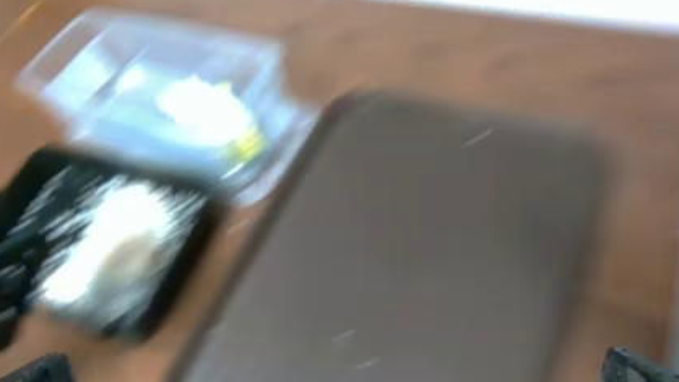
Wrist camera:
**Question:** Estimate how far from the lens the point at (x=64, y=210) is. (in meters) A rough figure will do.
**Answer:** Close to 0.62 meters.

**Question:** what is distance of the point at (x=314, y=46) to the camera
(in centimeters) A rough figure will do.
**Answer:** 70 centimeters.

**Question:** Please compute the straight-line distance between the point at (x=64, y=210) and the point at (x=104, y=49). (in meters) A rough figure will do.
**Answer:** About 0.23 meters, straight-line.

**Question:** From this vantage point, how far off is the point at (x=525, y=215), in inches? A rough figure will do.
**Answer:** Maybe 19 inches.

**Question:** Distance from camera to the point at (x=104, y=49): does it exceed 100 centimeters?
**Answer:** No

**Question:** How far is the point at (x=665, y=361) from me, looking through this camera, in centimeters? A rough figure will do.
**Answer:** Its depth is about 40 centimeters.

